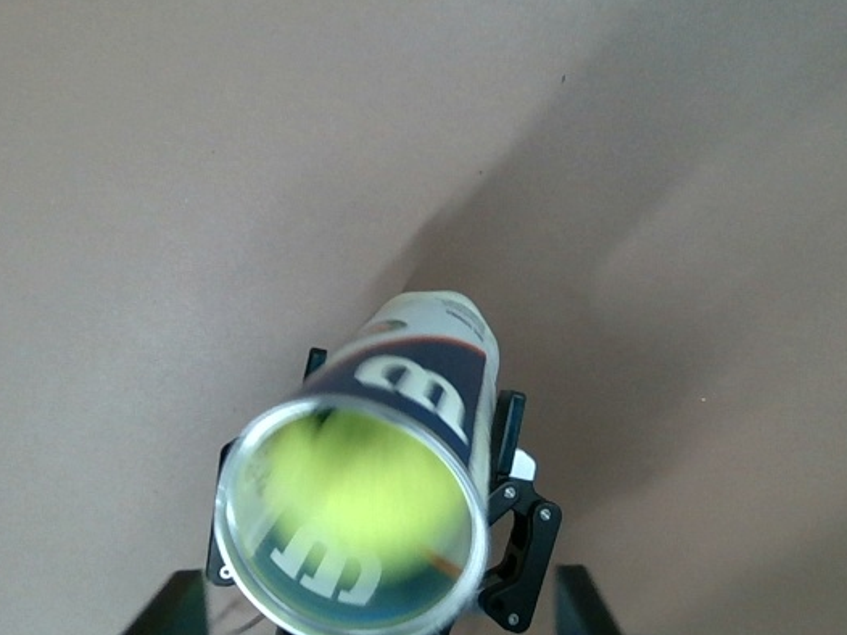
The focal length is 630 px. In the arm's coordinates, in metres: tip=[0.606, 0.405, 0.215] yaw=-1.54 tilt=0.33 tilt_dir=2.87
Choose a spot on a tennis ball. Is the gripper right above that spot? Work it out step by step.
Tennis ball: at (350, 476)
Going straight down, the gripper lands at: (383, 580)
Gap right in the image ≈ -0.014 m
Gap up in the image ≈ 0.013 m
Image right, in the arm's axes = (cos(yaw), sin(yaw)) = (cos(-1.54), sin(-1.54)) = (0.031, -1.000)
Image up, in the arm's axes = (-sin(yaw), cos(yaw)) = (1.000, 0.031)
Move = gap right × image right + gap up × image up = -0.014 × (0.031, -1.000) + 0.013 × (1.000, 0.031) = (0.013, 0.014) m
Goal = tip + move = (0.606, 0.405) + (0.013, 0.014) = (0.619, 0.419) m
Length of the move = √(0.013² + 0.014²) = 0.019 m
Lined up (within 0.02 m)? 0.019 < 0.02, so yes
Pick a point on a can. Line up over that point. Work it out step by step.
Can: at (417, 371)
Going straight down, the gripper lands at: (383, 580)
Gap right in the image ≈ 0.005 m
Gap up in the image ≈ 0.041 m
Image right, in the arm's axes = (cos(yaw), sin(yaw)) = (cos(-1.54), sin(-1.54)) = (0.031, -1.000)
Image up, in the arm's axes = (-sin(yaw), cos(yaw)) = (1.000, 0.031)
Move = gap right × image right + gap up × image up = 0.005 × (0.031, -1.000) + 0.041 × (1.000, 0.031) = (0.041, -0.004) m
Goal = tip + move = (0.606, 0.405) + (0.041, -0.004) = (0.647, 0.401) m
Length of the move = √(0.041² + (-0.004)²) = 0.041 m
Lined up before the move (within 0.02 m)? 0.041 ≥ 0.02, so no
